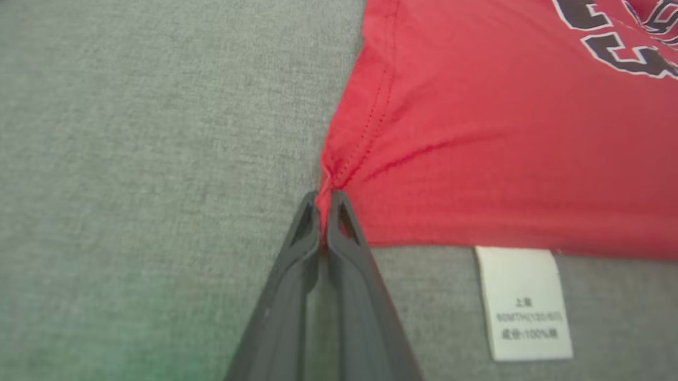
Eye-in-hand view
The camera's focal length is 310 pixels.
How much larger is the depth of point column 147, row 124 than that of point column 459, row 379?
[A] 10 mm
[B] 4 mm
[C] 20 mm
[D] 2 mm
C

How much larger is the depth of point column 539, row 204 than that of point column 48, row 314?
[A] 47 mm
[B] 224 mm
[C] 102 mm
A

How much larger is the depth of point column 539, row 59 than that of point column 349, row 231?
[A] 19 mm
[B] 50 mm
[C] 31 mm
[D] 79 mm
D

What's the 3D distance point column 48, row 314 to point column 539, row 59?
[A] 133 mm
[B] 237 mm
B

So how far away from us is point column 627, row 316 in this picture?
[A] 342 mm
[B] 188 mm
[C] 621 mm
[D] 104 mm
D

